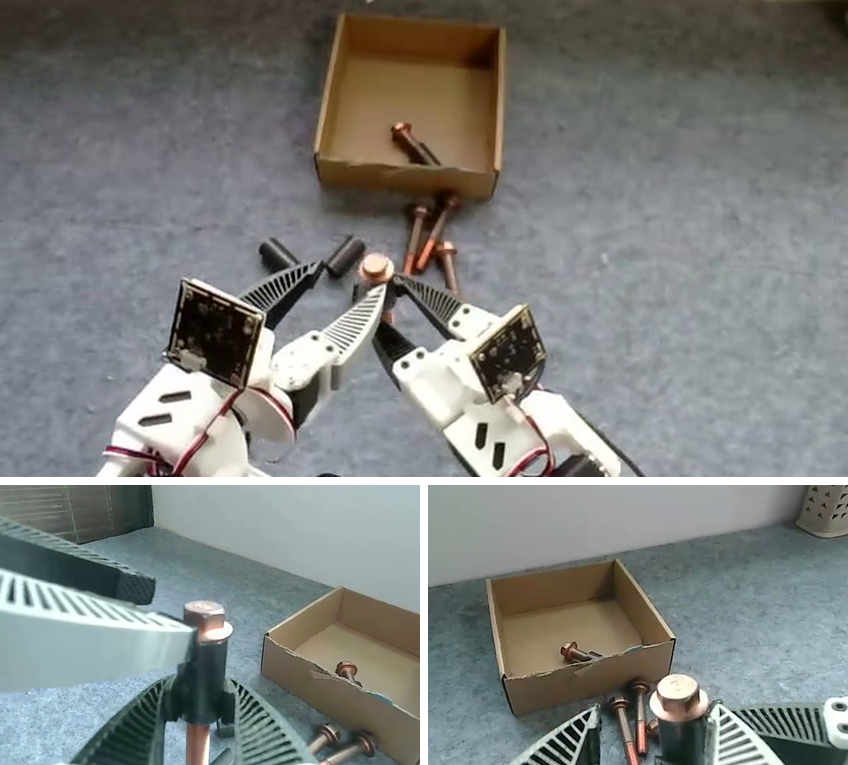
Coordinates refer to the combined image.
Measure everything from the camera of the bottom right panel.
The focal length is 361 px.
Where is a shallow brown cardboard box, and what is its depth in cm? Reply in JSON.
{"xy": [589, 676], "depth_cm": 31.5}
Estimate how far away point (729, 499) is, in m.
0.549
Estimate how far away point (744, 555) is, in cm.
53.7
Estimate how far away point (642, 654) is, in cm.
31.9
